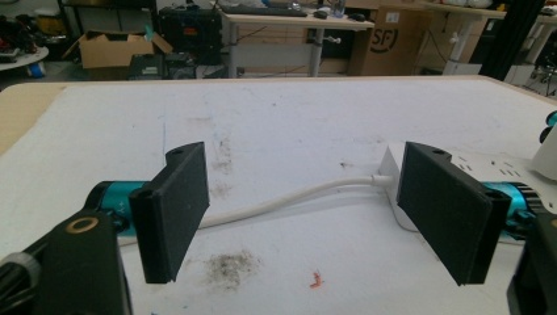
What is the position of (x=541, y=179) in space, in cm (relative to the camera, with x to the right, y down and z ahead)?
(22.6, 1.9, 24.4)

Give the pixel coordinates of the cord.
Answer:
[289,200]

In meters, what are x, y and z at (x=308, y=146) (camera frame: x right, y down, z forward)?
(0.032, -0.012, 0.315)

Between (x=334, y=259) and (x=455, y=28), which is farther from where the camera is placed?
(x=455, y=28)

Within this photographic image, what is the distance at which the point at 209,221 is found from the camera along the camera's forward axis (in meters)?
0.206

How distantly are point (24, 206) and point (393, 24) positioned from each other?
282.6 centimetres

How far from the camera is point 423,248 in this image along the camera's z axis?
0.207 m

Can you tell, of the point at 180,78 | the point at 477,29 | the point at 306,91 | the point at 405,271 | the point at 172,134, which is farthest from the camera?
the point at 477,29

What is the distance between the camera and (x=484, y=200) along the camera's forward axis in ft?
0.231

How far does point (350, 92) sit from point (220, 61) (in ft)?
8.154

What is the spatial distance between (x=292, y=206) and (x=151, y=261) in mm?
165

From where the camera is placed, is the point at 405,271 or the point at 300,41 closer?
the point at 405,271

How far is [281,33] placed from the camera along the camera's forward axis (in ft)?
7.801

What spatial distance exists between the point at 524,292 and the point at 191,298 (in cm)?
15.1

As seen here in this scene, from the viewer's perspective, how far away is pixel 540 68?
8.477 ft

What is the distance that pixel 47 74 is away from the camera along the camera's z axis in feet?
7.527

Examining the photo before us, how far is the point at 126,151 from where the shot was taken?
278 mm

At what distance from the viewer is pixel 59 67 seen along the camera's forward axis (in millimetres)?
2434
